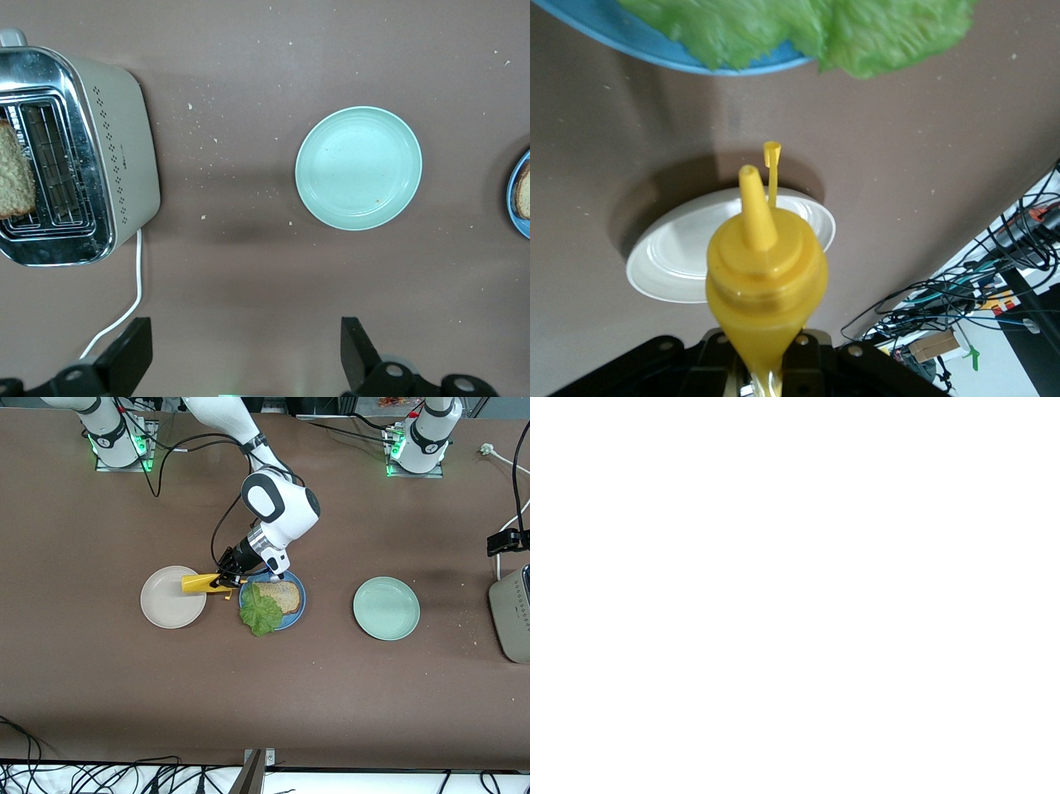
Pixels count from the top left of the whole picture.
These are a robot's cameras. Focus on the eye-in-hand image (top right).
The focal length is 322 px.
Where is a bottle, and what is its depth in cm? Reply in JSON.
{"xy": [767, 265], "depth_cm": 9.9}
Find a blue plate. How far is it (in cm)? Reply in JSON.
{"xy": [701, 62], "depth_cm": 15.1}
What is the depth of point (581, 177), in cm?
21.2
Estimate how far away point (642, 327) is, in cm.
45.3
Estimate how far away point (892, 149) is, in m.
0.300
